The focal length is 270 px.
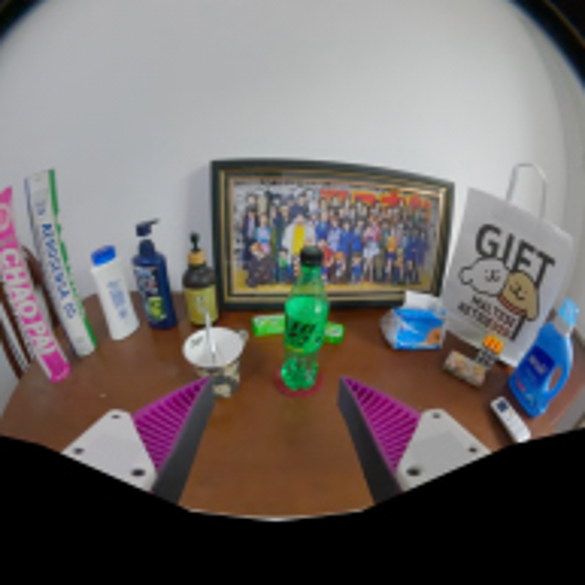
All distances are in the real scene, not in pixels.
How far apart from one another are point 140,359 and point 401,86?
90.4 centimetres

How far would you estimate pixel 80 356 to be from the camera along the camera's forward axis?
43.1 cm

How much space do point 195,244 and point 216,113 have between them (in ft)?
1.03

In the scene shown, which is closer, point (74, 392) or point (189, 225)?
point (74, 392)

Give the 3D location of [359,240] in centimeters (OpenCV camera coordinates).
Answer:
(16.2, -12.3, 61.8)

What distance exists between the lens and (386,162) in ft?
1.95

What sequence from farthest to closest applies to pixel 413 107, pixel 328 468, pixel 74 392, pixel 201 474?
pixel 413 107 > pixel 74 392 > pixel 328 468 > pixel 201 474

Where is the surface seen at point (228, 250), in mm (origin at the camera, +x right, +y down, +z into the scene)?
(-144, -96, 586)

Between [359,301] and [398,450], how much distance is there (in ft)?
1.94

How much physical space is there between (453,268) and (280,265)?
16.71 inches

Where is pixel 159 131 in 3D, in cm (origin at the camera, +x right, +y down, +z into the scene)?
(-31.3, -38.1, 48.5)

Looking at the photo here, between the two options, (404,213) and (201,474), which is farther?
(404,213)

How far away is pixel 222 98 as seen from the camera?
0.47 m

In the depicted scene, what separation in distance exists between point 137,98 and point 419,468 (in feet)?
2.50

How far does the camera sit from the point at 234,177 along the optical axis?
529 millimetres

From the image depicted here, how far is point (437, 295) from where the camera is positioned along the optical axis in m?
0.68

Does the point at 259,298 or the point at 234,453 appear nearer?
the point at 234,453

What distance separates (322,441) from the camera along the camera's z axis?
1.173 feet

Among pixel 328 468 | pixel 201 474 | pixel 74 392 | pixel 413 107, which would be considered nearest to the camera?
pixel 201 474

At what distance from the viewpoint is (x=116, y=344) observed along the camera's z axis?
49.1 centimetres

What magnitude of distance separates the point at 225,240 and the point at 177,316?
22.1 cm

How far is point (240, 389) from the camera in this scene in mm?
439

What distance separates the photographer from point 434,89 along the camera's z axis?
1.591 feet
